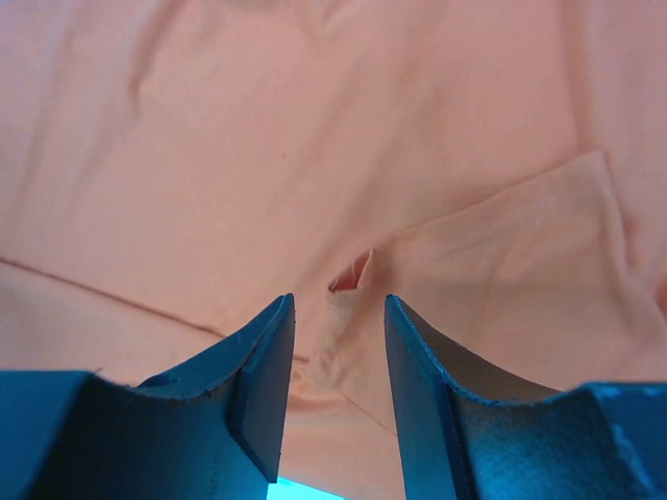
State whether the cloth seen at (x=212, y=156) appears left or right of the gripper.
Left
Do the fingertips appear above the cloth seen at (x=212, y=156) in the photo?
No
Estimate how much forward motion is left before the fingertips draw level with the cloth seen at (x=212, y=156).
4.8 in
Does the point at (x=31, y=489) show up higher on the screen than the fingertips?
No
